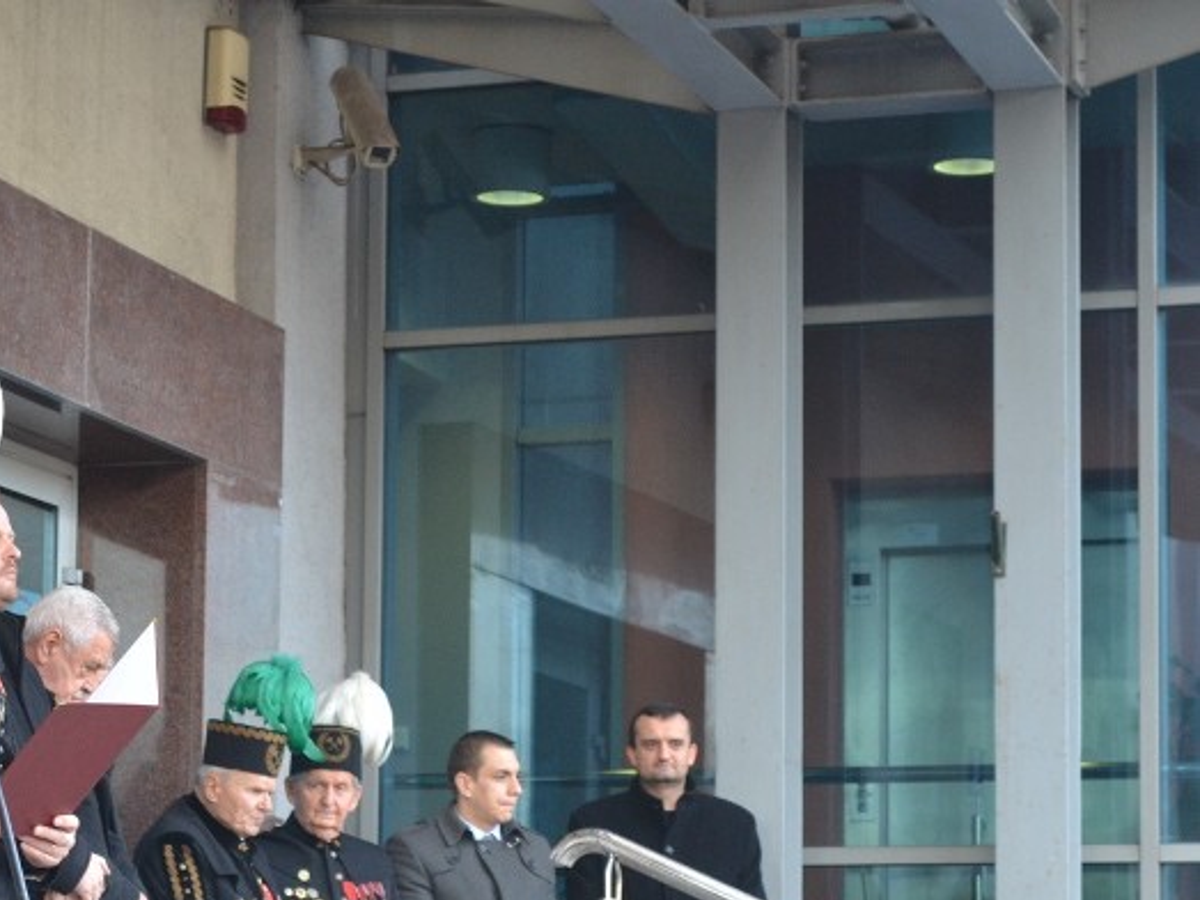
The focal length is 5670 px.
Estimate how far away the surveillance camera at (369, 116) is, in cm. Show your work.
Endpoints: (348, 65), (380, 168)
Actual size ≈ 30.6 cm
Size in pixels = √((380 − 348)² + (168 − 65)²) = 108 px
Distance from the camera = focal length × actual size / size in pixels = 5670 × 30.6 / 108 = 1606.5 cm
